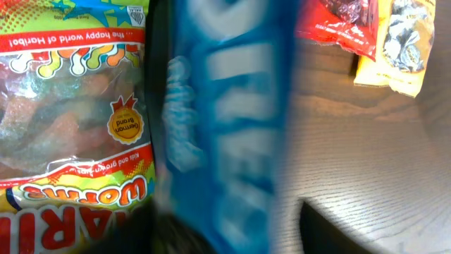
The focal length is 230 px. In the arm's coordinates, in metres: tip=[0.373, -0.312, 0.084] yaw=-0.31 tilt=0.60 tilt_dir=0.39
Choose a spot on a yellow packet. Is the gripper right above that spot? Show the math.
Yellow packet: pixel (397, 70)
Spot straight below the gripper: (170, 161)
Gap right in the picture ≈ 0.244 m
Gap up in the picture ≈ 0.085 m
Picture right, in the arm's axes = (cos(yaw), sin(yaw)) = (cos(-0.31), sin(-0.31)) = (0.952, -0.305)
Picture up, in the arm's axes = (-sin(yaw), cos(yaw)) = (0.305, 0.952)
Move = gap right · picture right + gap up · picture up = 0.244 · (0.952, -0.305) + 0.085 · (0.305, 0.952) = (0.258, 0.007) m
Goal = tip + move = (0.373, -0.312) + (0.258, 0.007) = (0.631, -0.305) m
Length of the move = √(0.258² + 0.007²) = 0.258 m
Lined up (within 0.02 m)? 0.258 ≥ 0.02, so no
